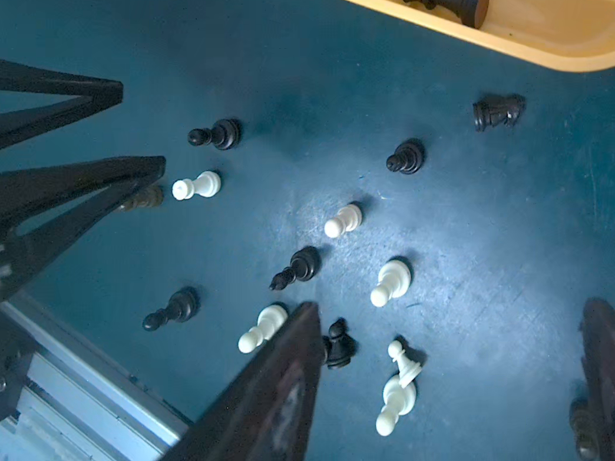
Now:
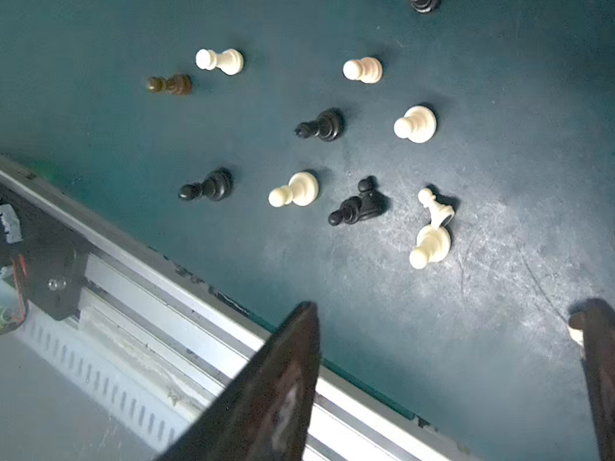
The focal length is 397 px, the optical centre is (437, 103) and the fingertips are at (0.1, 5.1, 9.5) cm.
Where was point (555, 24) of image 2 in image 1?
[529, 204]
